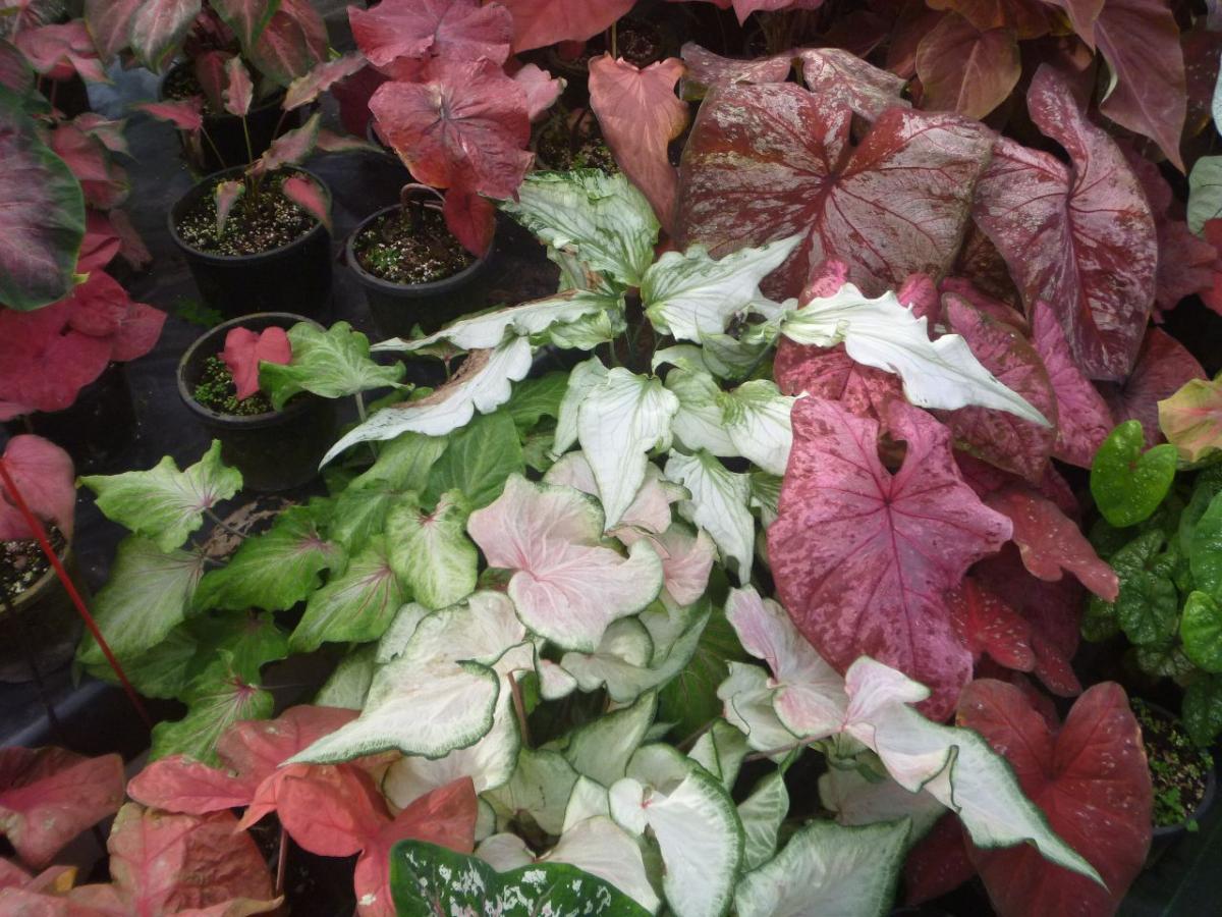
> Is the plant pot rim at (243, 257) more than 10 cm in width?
Yes
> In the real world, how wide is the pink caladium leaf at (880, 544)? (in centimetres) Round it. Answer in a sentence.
The physical width of the pink caladium leaf at (880, 544) comes out to 17 cm.
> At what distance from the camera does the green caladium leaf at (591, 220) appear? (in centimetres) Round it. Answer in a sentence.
In this image, the depth of the green caladium leaf at (591, 220) is roughly 134 cm.
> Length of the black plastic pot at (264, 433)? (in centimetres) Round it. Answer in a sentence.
Lengthwise, the black plastic pot at (264, 433) comes in at around 17 cm.
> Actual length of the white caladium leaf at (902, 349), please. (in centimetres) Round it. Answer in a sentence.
The estimated length of the white caladium leaf at (902, 349) is 21 cm.
